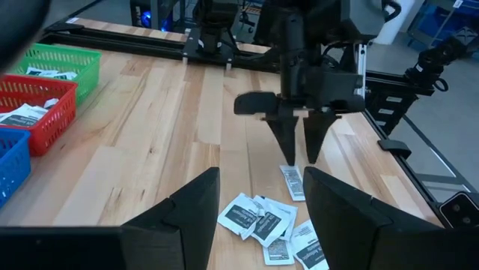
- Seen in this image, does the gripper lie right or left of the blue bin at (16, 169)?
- right
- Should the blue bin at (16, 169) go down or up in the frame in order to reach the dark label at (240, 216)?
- down
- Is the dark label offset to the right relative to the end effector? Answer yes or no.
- no
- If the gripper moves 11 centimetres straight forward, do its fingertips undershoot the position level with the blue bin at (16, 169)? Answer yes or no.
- yes
